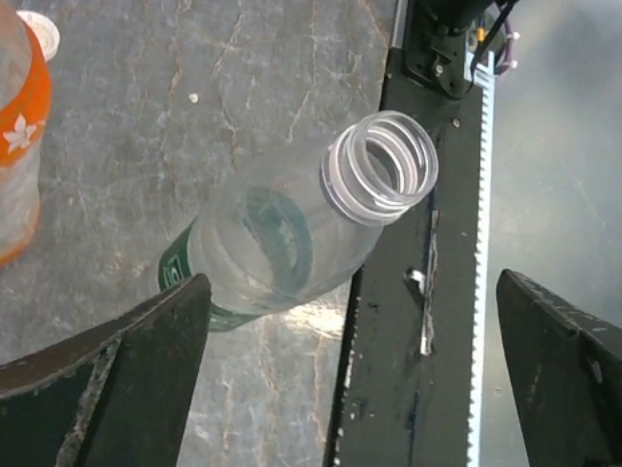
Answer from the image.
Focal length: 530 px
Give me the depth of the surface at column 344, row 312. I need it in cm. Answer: Somewhere near 39.0cm.
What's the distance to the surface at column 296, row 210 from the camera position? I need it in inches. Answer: That's 6.9in.
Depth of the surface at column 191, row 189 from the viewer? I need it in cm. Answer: Approximately 36.4cm.
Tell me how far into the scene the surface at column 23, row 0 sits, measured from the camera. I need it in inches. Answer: Somewhere near 13.7in.
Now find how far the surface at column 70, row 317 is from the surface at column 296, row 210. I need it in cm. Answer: Looks like 19.7cm.
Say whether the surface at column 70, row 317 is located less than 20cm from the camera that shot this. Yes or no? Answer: No
